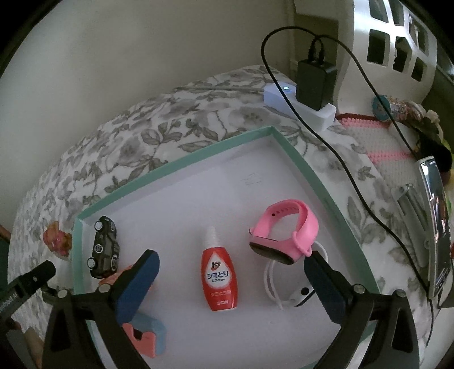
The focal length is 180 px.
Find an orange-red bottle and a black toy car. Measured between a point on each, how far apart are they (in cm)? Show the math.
Orange-red bottle: pixel (218, 272), depth ≈ 12.7 cm
Black toy car: pixel (103, 263), depth ≈ 13.8 cm
Difference in the image plane ≈ 12.3 cm
Depth difference = 13.8 − 12.7 = 1.1 cm
Total distance = √(difference in the image plane² + depth difference²) = √(12.3² + 1.1²) = 12.3 cm
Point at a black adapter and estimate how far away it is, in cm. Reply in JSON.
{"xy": [315, 78], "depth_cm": 15.5}
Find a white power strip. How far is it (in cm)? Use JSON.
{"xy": [320, 119], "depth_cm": 19.6}
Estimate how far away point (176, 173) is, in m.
0.194
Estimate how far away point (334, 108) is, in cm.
19.6
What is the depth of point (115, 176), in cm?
23.2
